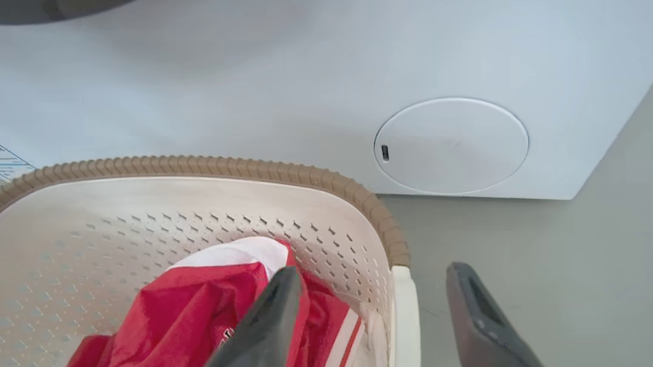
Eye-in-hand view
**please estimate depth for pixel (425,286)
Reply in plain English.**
About 30.1 centimetres from the camera.

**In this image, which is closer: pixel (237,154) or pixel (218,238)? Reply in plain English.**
Looks like pixel (218,238).

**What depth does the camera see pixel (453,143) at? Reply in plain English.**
Pixel (453,143) sits about 25.0 centimetres away.

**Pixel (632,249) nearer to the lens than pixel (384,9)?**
No.

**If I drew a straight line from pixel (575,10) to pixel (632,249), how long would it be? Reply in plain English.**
Approximately 22.8 centimetres.

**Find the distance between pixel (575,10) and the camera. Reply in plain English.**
Roughly 15.7 centimetres.

